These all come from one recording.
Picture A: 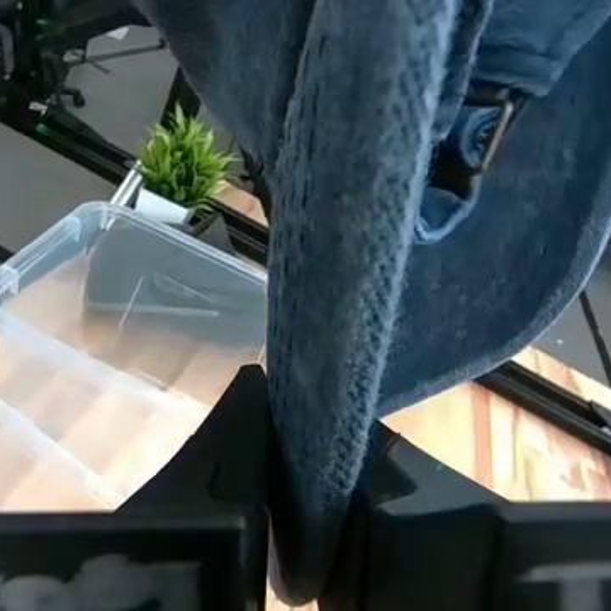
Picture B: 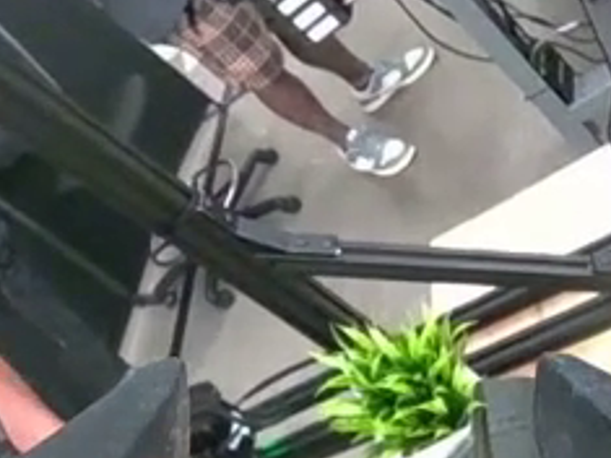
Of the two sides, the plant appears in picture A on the left.
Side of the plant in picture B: right.
